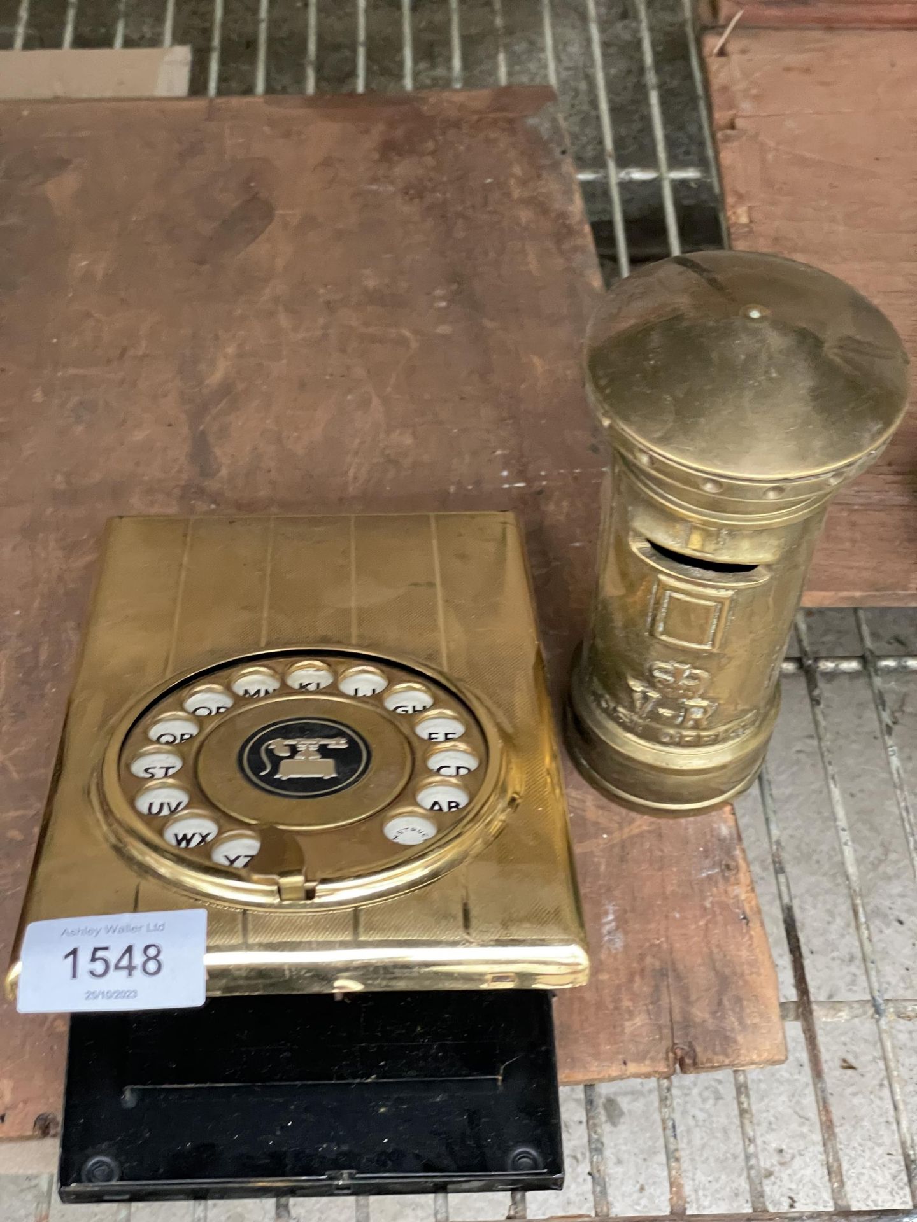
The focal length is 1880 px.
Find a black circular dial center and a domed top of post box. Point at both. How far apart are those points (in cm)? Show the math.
Black circular dial center: pixel (305, 758), depth ~ 61.2 cm
Domed top of post box: pixel (745, 378), depth ~ 56.2 cm
Offset across the image ~ 18.0 cm
Depth offset = 61.2 - 56.2 = 5.0 cm
Total distance = sqrt(offset across the image**2 + depth offset**2) = sqrt(18.0**2 + 5.0**2) = 18.7 cm
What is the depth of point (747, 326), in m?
0.572
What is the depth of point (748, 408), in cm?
55.8
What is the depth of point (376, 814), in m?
0.599
